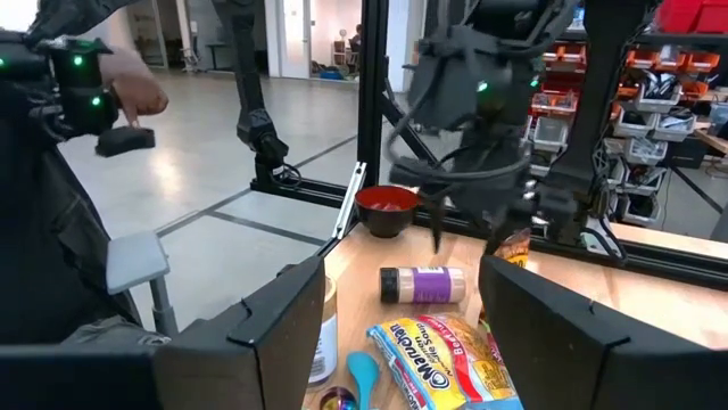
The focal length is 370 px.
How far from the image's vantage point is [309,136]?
3899 millimetres

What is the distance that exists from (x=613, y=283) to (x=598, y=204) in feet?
0.40

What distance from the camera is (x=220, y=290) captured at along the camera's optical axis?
175.9 centimetres

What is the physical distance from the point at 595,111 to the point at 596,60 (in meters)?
0.07

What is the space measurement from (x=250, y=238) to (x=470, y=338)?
198.0 centimetres

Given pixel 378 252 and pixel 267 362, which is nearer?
pixel 267 362

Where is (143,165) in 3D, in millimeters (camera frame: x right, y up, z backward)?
(-1968, 365, -3229)

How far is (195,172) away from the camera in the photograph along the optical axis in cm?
313.0

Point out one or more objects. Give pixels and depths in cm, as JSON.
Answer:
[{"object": "black cap", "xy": [389, 285], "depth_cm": 47.4}]

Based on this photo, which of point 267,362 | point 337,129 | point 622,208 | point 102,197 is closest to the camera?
point 267,362

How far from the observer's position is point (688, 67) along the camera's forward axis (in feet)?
5.48

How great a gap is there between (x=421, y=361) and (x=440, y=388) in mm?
34

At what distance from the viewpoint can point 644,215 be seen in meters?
1.95

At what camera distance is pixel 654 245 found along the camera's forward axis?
62.7cm

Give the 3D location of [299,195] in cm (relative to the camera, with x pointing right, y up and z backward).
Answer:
(-14.2, 2.5, -78.8)

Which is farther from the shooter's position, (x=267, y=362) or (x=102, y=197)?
(x=102, y=197)

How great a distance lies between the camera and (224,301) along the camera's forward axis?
1.69 meters

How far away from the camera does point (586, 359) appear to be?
6.2 cm
